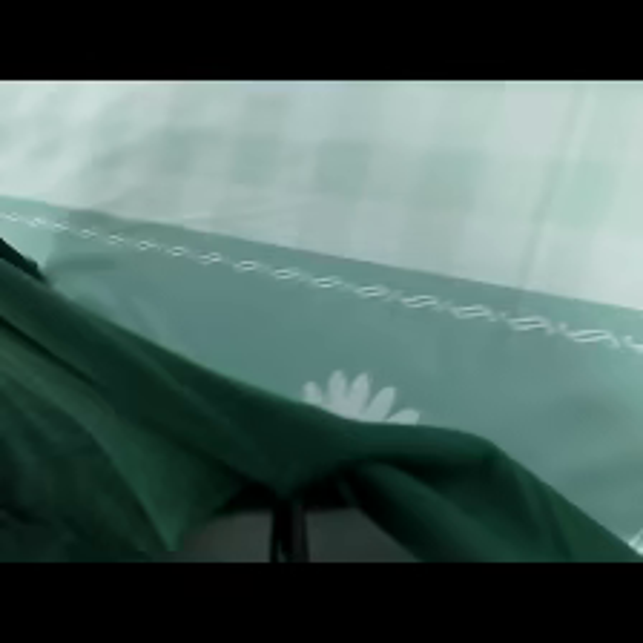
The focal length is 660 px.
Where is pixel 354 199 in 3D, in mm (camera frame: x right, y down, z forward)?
(53, -112, 465)

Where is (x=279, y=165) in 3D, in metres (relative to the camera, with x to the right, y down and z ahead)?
(0.001, -0.146, 0.500)

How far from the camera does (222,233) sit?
1.703 feet

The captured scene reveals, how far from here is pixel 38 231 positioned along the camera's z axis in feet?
2.03

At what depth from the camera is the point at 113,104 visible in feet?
1.92

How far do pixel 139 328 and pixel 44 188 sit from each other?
0.18m

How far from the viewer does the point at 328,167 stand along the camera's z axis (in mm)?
479

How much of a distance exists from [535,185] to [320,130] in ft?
0.53

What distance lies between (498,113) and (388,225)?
97mm

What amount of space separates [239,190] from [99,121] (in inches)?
6.77

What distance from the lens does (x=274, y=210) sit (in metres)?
0.50

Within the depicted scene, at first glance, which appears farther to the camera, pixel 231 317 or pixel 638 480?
pixel 231 317

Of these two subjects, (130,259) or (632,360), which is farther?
(130,259)

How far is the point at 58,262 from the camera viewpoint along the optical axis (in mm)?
599

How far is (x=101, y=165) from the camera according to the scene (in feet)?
1.92

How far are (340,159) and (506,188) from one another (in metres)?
0.12

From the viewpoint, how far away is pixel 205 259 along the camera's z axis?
524 mm

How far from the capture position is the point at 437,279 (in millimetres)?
428

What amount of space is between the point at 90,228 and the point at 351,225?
251mm

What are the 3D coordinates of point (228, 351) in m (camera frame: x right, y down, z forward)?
(-0.039, -0.004, 0.504)
